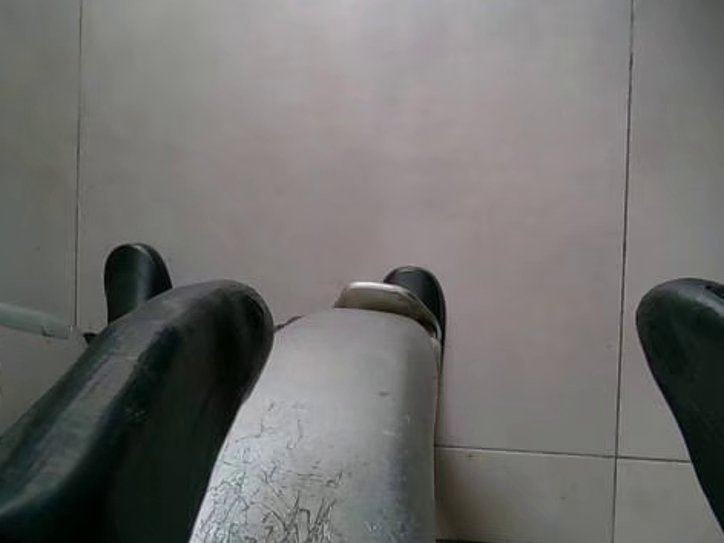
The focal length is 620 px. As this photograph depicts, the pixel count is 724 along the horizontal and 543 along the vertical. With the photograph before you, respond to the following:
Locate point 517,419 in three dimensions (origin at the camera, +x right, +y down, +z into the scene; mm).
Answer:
(156, 148, 623)

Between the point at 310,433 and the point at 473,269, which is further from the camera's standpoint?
the point at 473,269

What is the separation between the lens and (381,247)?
63.2 cm

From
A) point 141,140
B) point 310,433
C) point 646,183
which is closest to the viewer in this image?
point 310,433

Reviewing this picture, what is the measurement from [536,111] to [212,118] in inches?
13.05

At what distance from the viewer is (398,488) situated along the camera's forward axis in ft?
0.432

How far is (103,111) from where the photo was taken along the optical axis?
682mm

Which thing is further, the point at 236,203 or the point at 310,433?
the point at 236,203

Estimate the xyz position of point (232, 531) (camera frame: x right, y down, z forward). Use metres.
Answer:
(-0.022, 0.044, 0.110)

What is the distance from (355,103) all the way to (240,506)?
1.807 feet

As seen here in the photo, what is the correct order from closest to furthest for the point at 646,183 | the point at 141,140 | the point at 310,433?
the point at 310,433
the point at 646,183
the point at 141,140

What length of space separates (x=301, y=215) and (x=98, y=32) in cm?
29.7

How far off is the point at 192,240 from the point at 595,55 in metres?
0.449

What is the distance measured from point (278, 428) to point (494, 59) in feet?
1.751

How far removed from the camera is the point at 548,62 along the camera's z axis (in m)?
0.583

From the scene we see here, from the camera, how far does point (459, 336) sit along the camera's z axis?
0.624m

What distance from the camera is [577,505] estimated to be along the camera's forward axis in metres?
0.620

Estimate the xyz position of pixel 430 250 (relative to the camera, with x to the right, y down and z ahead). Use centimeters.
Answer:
(6.8, -2.1, 62.3)

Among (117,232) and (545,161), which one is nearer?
(545,161)

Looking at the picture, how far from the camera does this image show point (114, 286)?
66.7cm

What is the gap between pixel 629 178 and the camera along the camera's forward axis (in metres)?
0.577

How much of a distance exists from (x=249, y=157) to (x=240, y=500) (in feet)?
1.854

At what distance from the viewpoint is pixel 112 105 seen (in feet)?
2.228
